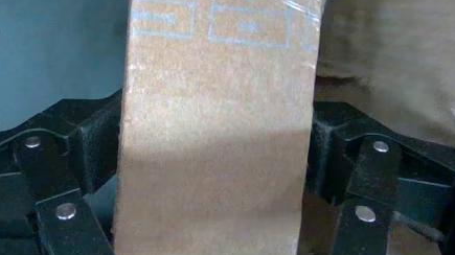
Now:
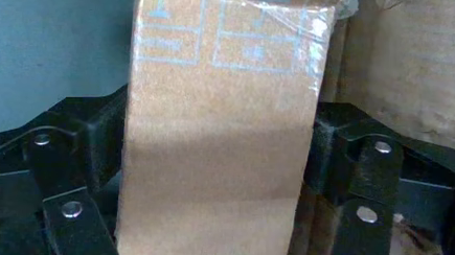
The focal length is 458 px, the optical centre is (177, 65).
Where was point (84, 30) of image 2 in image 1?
[83, 84]
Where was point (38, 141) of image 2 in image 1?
on the gripper
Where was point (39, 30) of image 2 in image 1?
[45, 85]
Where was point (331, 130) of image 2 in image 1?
on the gripper
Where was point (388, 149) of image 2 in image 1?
on the gripper
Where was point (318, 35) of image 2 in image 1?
moved
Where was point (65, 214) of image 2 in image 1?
on the gripper
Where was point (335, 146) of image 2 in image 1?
on the gripper
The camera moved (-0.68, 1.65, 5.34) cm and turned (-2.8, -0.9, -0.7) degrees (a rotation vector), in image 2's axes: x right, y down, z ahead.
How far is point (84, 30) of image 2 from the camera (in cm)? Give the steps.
Same point in image 1: (83, 84)
Lens distortion: small
Corrected for the turn = (83, 84) rotated by (2.8, 0.9, 0.7) degrees = (90, 60)
Shift in y = 60 − 30 = 30 px
Pixels from centre = 60 − 65 = -5 px
Depth = (focal length × move down − pixels from centre × move ahead) / shift = (458 × 1.65 − (-5) × 5.34) / 30 = (755.7 − (-26.7)) / 30 = 782.4 / 30 = 26.1 cm
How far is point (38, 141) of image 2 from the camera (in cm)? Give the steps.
Same point in image 1: it moves with the camera, so can't triangulate
Depth by eye ≈ 11.0 cm
